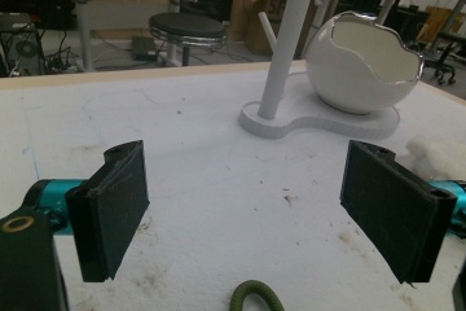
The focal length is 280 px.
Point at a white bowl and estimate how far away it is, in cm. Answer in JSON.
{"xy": [364, 69], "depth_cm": 30.3}
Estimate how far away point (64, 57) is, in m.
1.76
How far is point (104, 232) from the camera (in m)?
0.07
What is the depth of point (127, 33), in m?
2.29
